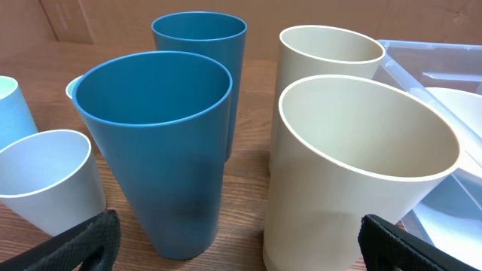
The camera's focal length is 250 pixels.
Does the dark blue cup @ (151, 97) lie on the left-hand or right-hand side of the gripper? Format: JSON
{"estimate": "left"}
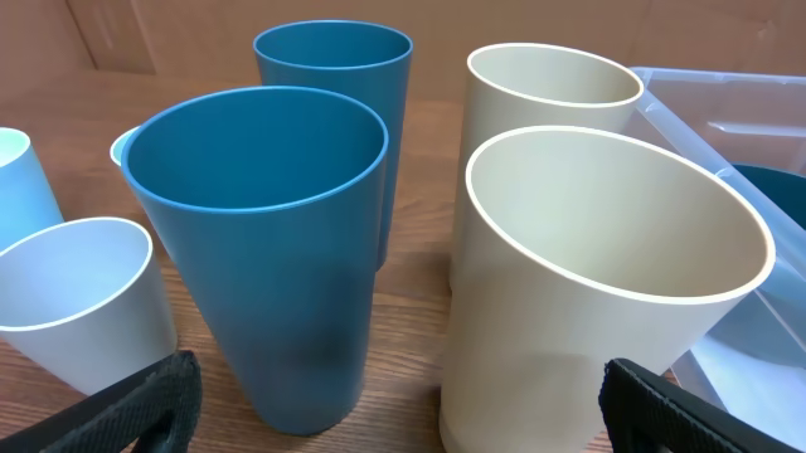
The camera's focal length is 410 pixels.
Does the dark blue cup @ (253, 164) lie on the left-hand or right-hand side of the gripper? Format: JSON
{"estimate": "left"}
